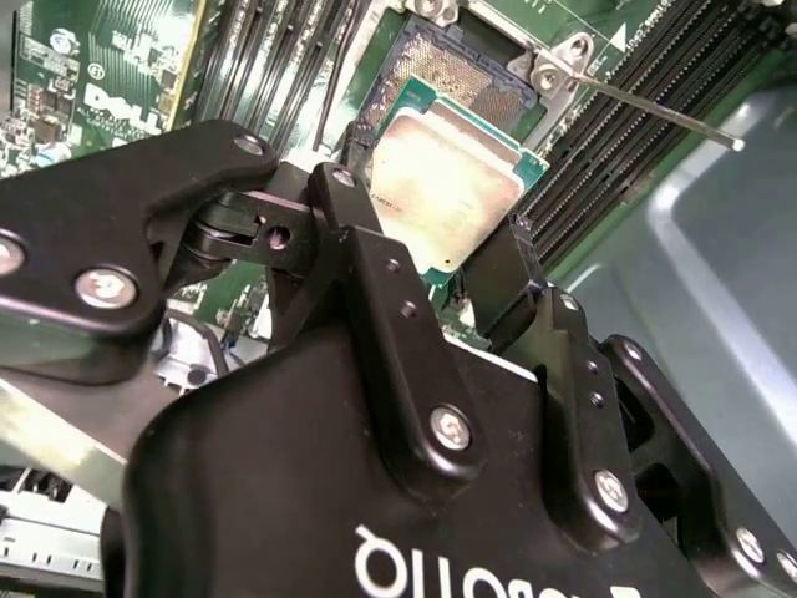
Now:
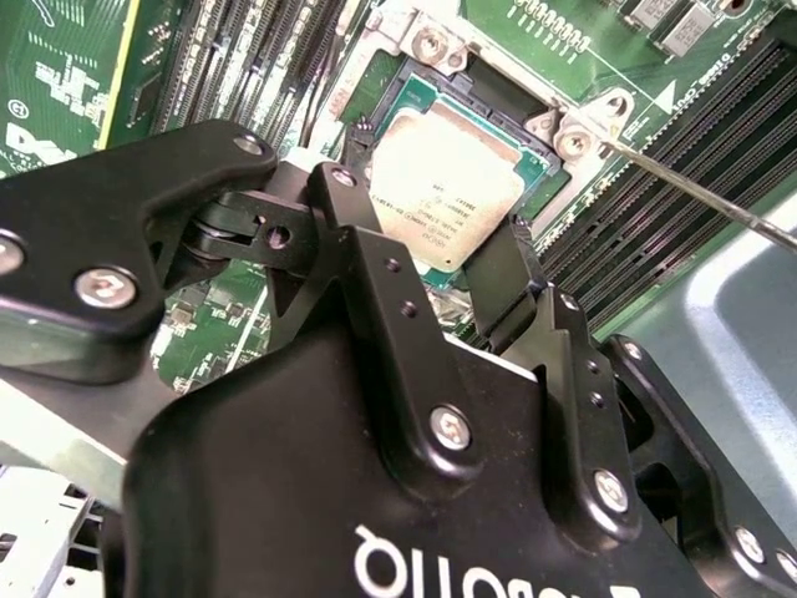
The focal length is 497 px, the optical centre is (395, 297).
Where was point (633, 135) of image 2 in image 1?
[595, 71]
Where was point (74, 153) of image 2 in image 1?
[139, 108]
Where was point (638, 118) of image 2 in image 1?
[598, 57]
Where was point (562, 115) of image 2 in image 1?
[536, 55]
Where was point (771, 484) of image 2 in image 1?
[709, 338]
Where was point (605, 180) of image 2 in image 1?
[575, 111]
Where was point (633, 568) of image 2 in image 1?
on the gripper
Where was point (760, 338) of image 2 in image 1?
[705, 234]
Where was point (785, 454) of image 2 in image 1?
[720, 315]
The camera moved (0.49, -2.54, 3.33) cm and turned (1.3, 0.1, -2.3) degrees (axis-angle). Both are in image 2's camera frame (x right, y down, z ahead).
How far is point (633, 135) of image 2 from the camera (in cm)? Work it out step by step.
In image 1: (595, 71)
Lens distortion: small
Corrected for the turn = (595, 71) rotated by (-1.3, -0.1, 2.3) degrees = (601, 93)
Parallax in y = 93 − 135 = -42 px
Pixels from centre = 93 − 297 = -204 px
Depth = (focal length × move down − pixels from centre × move ahead) / parallax = (497 × (-2.54) − (-204) × 3.33) / (-42) = (-1262.38 − (-679.32)) / (-42) = -583.06 / (-42) = 13.9 cm
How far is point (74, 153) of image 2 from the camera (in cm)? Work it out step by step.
In image 1: (139, 108)
Lens distortion: small
Corrected for the turn = (139, 108) rotated by (-1.3, -0.1, 2.3) degrees = (148, 111)
Parallax in x = 148 − 74 = 74 px
Pixels from centre = 148 − 395 = -247 px
Depth = (focal length × move right − pixels from centre × move ahead) / parallax = (497 × 0.49 − (-247) × 3.33) / 74 = (243.53 − (-822.51)) / 74 = 1066.04 / 74 = 14.4 cm
